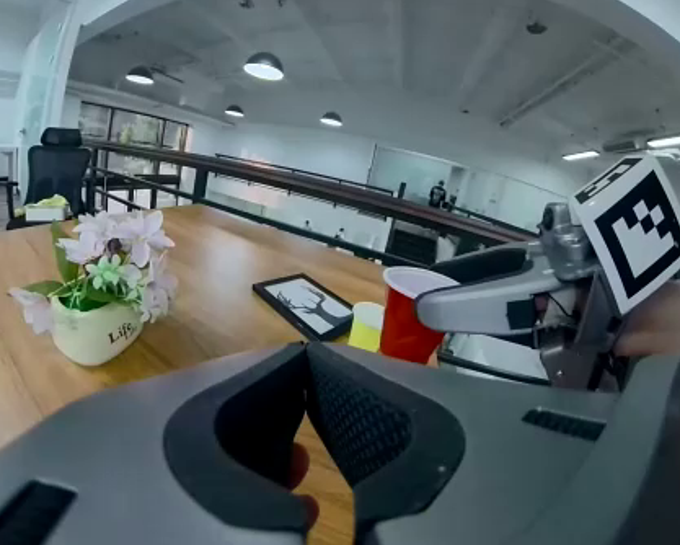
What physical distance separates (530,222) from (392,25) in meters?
4.973

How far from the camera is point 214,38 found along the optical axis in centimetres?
273.3

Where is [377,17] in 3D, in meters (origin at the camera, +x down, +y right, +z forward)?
(-3.357, 0.660, 2.271)

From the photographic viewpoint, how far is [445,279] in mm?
235

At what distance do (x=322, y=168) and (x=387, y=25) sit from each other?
337.4cm

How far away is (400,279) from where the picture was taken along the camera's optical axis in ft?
0.737

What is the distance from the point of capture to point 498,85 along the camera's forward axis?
3.301 m

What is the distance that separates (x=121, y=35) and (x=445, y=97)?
654.0cm

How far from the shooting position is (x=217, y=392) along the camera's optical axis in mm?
67

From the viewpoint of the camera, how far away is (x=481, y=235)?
0.848 m

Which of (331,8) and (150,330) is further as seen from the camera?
(331,8)

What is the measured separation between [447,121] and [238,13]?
4.567 meters

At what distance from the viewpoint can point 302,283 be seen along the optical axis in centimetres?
58.5

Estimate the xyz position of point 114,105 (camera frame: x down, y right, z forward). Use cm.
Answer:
(-321.8, -445.7, 295.0)

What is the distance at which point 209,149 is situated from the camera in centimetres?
547.7

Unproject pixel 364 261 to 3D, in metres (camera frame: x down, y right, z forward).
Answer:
(-0.036, 0.086, 0.872)

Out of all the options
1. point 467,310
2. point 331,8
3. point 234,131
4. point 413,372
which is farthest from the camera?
point 234,131

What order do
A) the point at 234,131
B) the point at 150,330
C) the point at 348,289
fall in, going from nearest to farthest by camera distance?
the point at 150,330
the point at 348,289
the point at 234,131

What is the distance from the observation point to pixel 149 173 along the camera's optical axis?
15.465ft

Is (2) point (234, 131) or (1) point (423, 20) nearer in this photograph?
(1) point (423, 20)

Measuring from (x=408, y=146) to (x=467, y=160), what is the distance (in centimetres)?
135.9

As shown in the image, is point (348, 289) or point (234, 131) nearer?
point (348, 289)

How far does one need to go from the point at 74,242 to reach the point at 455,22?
160.39 inches
